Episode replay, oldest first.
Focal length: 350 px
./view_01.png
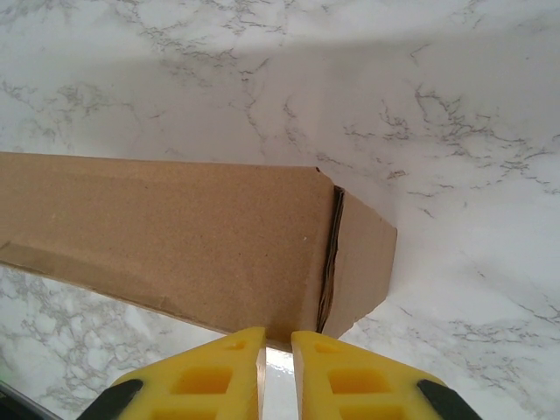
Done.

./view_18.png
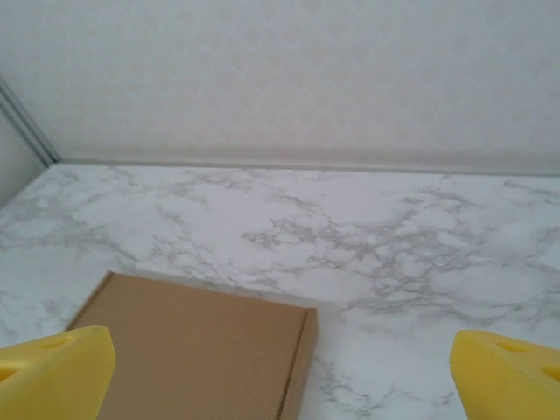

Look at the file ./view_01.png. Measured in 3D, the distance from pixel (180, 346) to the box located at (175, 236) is 23 cm.
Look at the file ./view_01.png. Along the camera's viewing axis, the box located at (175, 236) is 12 cm out.
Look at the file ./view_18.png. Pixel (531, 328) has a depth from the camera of 36 cm.
